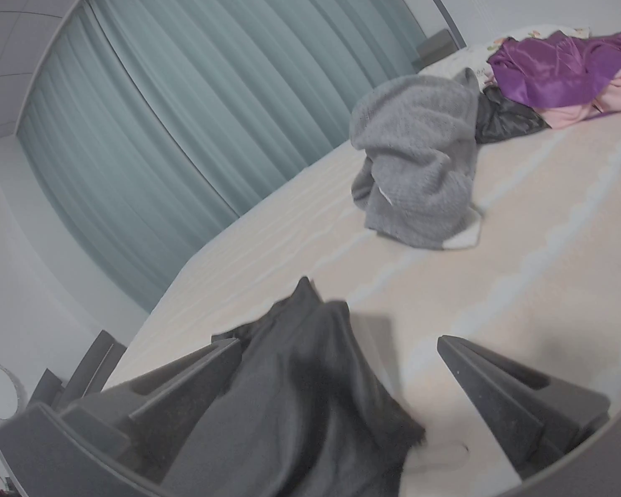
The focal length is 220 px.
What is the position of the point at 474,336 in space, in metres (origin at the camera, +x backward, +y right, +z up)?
(-0.091, 0.085, -0.048)

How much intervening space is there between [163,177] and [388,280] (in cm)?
166.1

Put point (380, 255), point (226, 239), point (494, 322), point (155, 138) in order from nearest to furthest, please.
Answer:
point (494, 322) → point (380, 255) → point (226, 239) → point (155, 138)

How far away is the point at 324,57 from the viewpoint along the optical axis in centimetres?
96.7

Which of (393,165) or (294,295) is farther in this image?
(294,295)

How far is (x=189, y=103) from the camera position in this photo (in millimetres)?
1080

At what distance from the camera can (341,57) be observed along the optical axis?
966 millimetres

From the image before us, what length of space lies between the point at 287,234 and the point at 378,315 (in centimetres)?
28.1

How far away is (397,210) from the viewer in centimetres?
15.7

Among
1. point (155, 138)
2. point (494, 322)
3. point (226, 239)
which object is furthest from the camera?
point (155, 138)

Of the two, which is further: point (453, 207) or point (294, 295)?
point (294, 295)

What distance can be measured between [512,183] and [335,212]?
23.7 cm

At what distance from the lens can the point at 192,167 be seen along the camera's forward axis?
1285mm

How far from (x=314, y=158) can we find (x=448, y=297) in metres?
1.293

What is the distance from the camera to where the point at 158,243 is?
1.578 m

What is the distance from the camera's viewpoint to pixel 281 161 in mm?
1278

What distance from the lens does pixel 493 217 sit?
13.1 cm

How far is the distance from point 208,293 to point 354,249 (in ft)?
1.195

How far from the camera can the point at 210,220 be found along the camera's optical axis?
1.473 metres

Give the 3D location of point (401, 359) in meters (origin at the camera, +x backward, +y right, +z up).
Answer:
(-0.110, 0.051, -0.065)

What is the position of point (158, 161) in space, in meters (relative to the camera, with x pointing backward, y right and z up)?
(-1.257, -1.052, 0.567)

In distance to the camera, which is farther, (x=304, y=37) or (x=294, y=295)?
(x=304, y=37)

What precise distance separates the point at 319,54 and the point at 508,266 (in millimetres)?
1408
